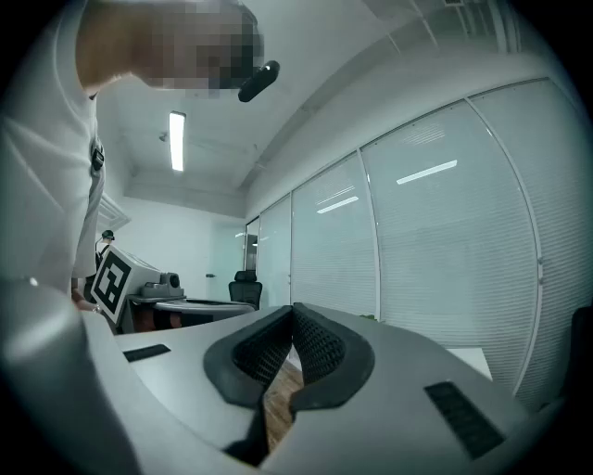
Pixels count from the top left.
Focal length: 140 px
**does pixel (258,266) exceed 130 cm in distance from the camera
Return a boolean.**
true

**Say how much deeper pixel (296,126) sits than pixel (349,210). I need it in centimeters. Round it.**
87

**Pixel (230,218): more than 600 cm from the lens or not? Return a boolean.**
false

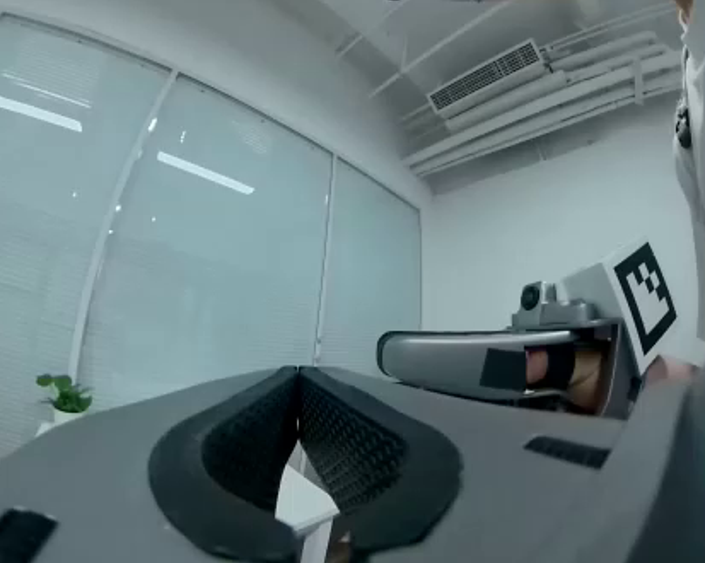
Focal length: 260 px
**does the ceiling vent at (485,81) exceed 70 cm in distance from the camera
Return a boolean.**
true

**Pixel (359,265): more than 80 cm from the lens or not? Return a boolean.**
true

